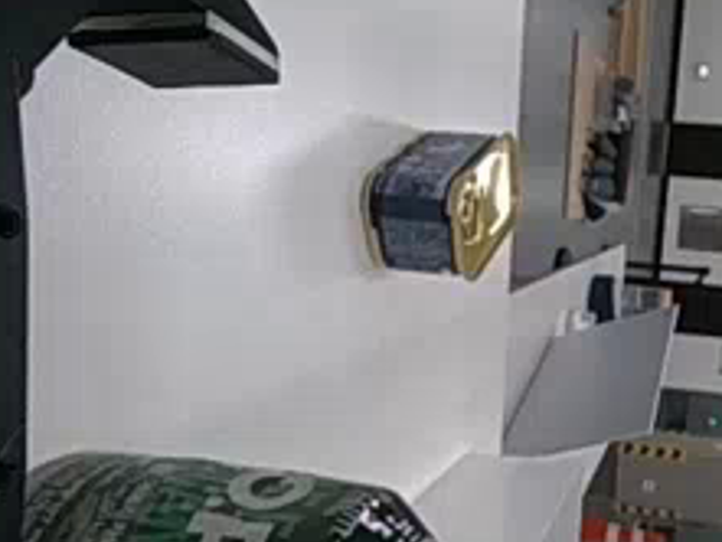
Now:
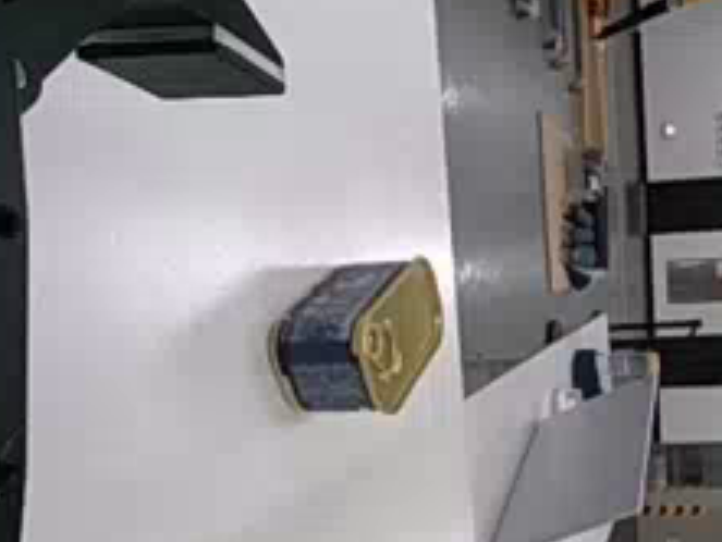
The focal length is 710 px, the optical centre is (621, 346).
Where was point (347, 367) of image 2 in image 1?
[438, 226]
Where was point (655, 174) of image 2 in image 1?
[681, 115]
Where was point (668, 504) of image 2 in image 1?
[650, 445]
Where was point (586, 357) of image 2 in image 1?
[603, 283]
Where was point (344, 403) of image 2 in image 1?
[427, 263]
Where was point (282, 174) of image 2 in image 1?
[387, 26]
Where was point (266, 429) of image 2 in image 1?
[349, 280]
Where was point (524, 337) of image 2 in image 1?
[535, 260]
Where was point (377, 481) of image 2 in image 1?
[432, 353]
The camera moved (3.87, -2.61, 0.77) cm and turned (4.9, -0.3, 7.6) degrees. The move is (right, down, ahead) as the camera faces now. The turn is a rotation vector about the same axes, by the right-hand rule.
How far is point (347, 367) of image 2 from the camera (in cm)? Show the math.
Same point in image 1: (438, 226)
Lens distortion: small
With the camera's turn undone = (438, 226) rotated by (-4.9, 0.3, -7.6) degrees = (434, 312)
Shift in x = 434 − 347 = 87 px
Pixels from centre = 434 − 621 = -187 px
Depth = (focal length × move right − pixels from centre × move ahead) ÷ shift = (710 × 3.87 − (-187) × 0.77) ÷ 87 = (2747.7 − (-143.99)) ÷ 87 = 2891.69 ÷ 87 = 33.2 cm
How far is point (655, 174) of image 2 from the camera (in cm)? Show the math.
Same point in image 1: (681, 115)
Lens distortion: small
With the camera's turn undone = (681, 115) rotated by (-4.9, 0.3, -7.6) degrees = (657, 174)
Shift in x = 657 − 655 = 2 px, too small to triangulate
Depth ≈ 1125.1 cm
